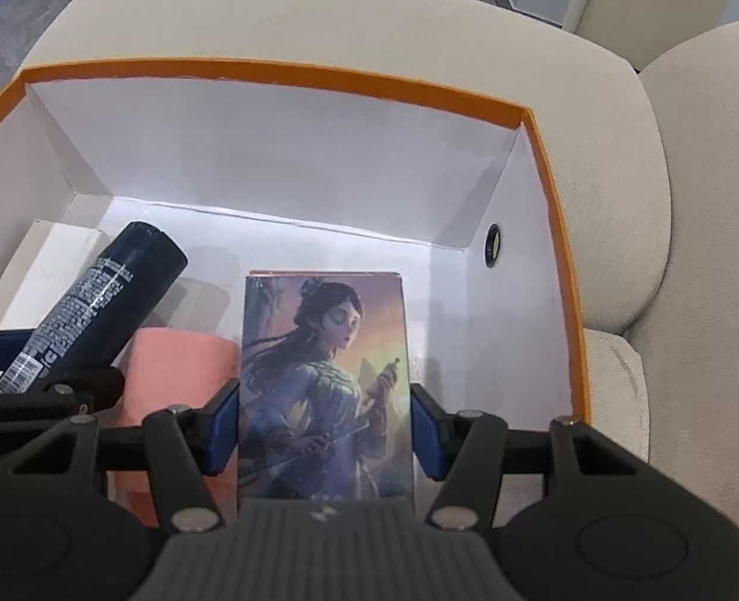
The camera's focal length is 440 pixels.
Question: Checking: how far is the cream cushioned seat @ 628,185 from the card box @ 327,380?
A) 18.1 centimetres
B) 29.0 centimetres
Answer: B) 29.0 centimetres

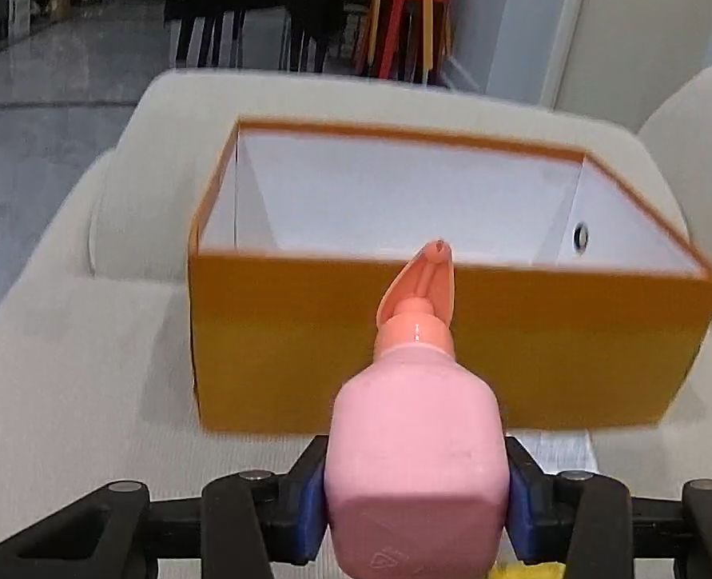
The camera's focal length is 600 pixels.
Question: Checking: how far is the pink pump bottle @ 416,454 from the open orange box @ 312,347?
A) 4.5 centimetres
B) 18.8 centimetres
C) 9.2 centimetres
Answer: B) 18.8 centimetres

